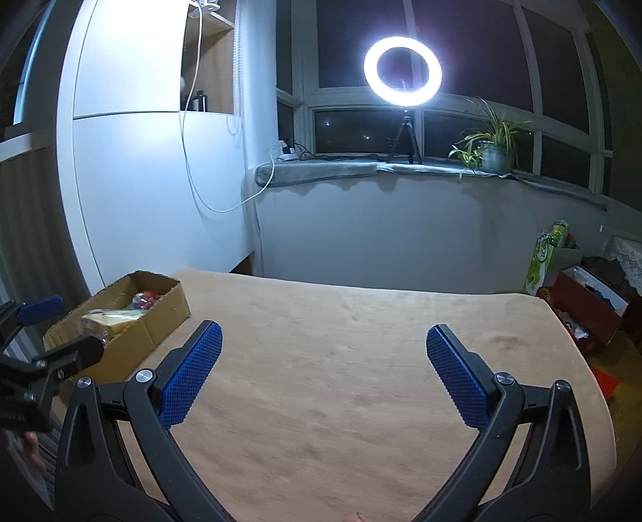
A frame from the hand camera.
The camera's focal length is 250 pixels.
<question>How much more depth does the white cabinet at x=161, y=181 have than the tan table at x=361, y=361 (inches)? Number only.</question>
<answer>7.2</answer>
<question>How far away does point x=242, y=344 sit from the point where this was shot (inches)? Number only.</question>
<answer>12.3</answer>
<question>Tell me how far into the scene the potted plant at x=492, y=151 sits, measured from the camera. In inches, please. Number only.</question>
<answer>23.6</answer>
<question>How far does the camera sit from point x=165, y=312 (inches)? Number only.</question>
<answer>12.2</answer>
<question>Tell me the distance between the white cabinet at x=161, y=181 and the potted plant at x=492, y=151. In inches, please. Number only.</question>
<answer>36.9</answer>
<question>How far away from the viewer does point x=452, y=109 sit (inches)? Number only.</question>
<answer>45.3</answer>
